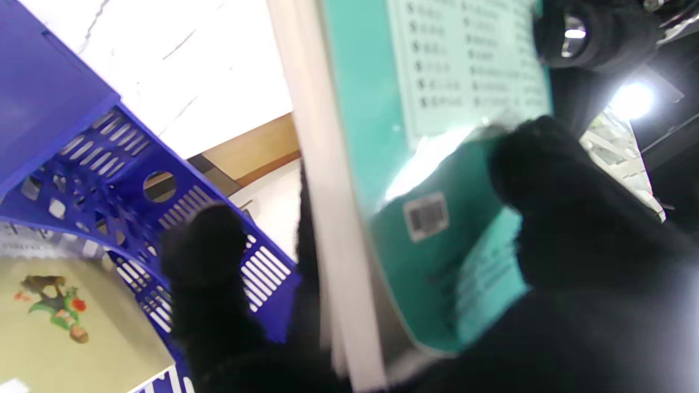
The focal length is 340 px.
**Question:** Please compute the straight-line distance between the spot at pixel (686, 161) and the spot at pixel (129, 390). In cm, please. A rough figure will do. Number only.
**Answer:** 348

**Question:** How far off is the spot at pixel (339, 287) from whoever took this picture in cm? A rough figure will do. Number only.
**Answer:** 7

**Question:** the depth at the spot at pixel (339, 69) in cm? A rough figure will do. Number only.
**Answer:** 7

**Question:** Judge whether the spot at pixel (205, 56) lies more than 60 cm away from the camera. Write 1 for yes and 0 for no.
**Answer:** 0

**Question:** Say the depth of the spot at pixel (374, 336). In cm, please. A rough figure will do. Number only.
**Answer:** 7

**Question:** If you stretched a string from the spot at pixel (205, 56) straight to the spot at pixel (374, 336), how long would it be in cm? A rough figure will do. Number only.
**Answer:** 40

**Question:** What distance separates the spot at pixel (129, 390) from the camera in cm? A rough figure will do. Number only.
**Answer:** 21

